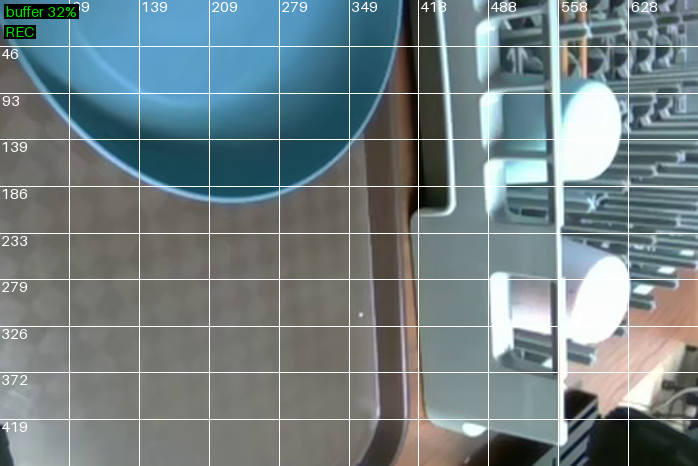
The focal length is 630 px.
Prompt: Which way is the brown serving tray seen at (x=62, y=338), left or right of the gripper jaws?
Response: Left

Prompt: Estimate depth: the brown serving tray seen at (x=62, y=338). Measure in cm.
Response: About 26.4 cm

